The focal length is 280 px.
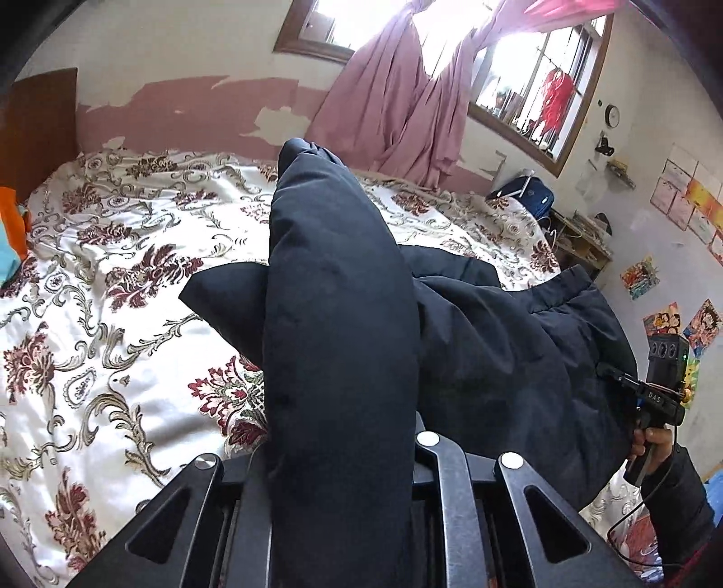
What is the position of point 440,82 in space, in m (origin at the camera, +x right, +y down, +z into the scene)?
(0.350, -0.975, 0.823)

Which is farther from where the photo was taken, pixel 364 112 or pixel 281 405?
pixel 364 112

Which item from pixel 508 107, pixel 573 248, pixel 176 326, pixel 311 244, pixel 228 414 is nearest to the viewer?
pixel 311 244

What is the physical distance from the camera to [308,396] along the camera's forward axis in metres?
0.07

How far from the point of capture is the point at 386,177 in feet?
3.43

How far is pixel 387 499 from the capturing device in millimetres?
60

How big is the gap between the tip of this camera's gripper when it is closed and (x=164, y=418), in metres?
0.17

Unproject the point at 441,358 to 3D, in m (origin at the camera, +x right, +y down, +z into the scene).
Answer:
(0.046, 0.023, 0.147)

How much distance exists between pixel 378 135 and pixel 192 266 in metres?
0.94

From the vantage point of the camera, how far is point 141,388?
19.1 centimetres

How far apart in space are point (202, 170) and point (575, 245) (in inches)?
73.07

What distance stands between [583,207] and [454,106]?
1.45 meters

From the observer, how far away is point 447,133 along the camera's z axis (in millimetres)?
967

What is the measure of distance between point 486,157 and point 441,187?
31.8 cm

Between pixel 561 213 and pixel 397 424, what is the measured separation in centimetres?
216.4

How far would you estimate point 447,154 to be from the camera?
1.03 meters

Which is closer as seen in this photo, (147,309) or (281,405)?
(281,405)

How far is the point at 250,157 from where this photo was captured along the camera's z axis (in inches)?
36.13

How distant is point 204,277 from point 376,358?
0.08 m

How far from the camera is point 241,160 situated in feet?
2.35

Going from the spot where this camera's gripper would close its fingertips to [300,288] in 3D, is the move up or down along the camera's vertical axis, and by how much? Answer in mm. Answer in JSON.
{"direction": "up", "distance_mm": 43}

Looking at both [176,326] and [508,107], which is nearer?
[176,326]

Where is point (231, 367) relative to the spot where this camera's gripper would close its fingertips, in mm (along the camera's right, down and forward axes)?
(-115, 13, 105)

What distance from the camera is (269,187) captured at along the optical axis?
70.9cm

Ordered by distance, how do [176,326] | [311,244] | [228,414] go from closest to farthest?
[311,244]
[228,414]
[176,326]

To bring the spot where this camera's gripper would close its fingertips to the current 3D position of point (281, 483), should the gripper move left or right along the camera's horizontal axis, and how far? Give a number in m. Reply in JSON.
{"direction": "left", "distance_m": 0.019}

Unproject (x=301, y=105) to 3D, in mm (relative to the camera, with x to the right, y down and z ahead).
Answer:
(-212, -796, 826)
